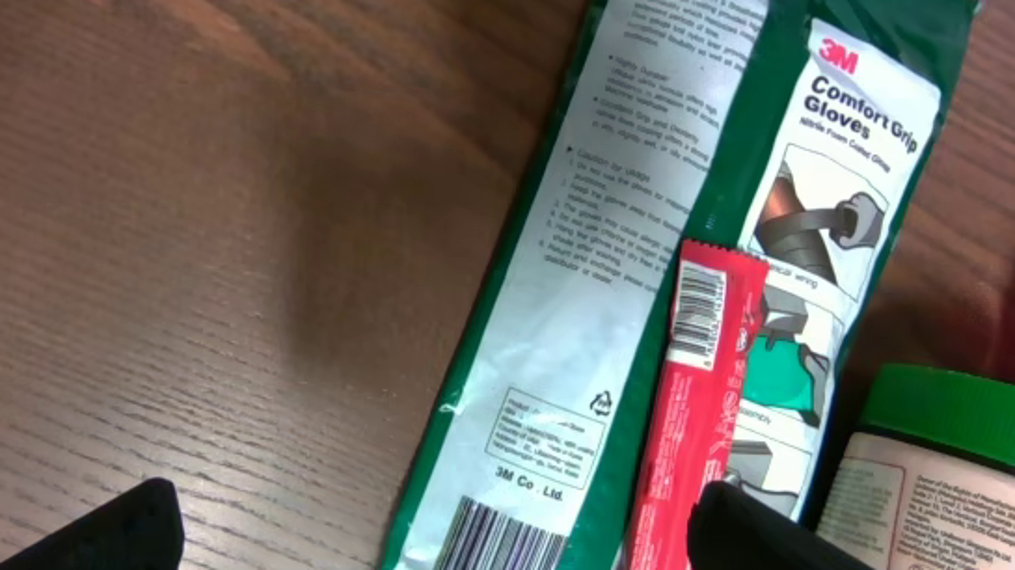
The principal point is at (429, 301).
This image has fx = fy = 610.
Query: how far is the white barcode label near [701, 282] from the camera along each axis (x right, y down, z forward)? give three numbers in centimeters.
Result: (8.7, -0.6, 19.5)
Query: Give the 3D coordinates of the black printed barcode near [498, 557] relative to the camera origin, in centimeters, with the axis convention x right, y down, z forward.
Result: (2.1, 8.1, 19.1)
